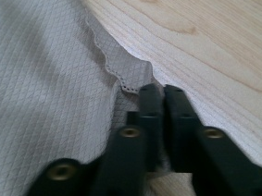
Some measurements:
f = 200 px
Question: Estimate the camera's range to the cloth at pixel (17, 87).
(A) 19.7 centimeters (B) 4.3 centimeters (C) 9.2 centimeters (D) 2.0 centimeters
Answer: (C) 9.2 centimeters

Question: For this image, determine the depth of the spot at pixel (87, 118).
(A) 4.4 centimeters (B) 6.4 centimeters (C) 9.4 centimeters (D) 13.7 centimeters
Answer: (C) 9.4 centimeters

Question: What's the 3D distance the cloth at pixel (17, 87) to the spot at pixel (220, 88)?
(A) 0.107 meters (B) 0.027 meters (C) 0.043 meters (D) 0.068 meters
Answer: (A) 0.107 meters

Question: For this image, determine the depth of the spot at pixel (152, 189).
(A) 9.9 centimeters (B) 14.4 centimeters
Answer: (A) 9.9 centimeters

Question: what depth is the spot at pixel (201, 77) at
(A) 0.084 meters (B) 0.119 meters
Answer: (B) 0.119 meters

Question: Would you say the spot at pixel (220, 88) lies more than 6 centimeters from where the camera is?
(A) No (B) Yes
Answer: (B) Yes

